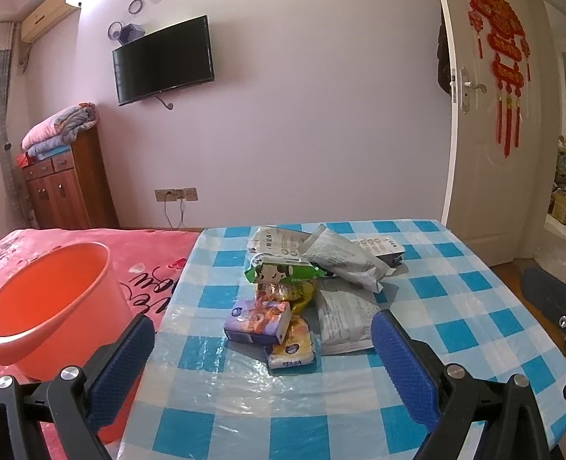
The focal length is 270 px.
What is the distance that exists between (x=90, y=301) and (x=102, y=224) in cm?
199.9

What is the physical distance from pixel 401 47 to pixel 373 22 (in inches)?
7.93

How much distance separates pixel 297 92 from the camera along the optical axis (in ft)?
4.488

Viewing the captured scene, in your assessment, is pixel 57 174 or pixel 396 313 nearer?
pixel 396 313

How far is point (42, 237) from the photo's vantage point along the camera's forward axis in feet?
2.952

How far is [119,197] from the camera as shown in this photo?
1854 millimetres

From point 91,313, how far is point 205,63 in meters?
1.483

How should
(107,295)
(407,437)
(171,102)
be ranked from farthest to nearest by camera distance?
(171,102), (107,295), (407,437)

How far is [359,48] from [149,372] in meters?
1.598

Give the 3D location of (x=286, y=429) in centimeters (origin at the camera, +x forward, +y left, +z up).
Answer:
(20.8, -0.8, -19.0)

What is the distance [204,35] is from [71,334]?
157.5 centimetres

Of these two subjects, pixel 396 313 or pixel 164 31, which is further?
pixel 164 31

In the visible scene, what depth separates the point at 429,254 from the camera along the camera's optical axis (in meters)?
0.483

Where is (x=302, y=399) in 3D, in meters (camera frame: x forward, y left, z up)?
(0.240, -0.023, -0.175)

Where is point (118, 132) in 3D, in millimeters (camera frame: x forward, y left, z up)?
(1616, 1180, 725)

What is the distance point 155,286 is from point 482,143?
4.718ft

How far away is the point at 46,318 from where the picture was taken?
0.276 meters

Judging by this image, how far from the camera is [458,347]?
278 mm

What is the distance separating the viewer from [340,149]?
148.3 centimetres

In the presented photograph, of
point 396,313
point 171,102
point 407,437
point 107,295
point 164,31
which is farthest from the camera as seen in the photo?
point 171,102

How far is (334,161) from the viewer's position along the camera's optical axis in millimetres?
1519

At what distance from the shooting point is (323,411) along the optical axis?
226mm
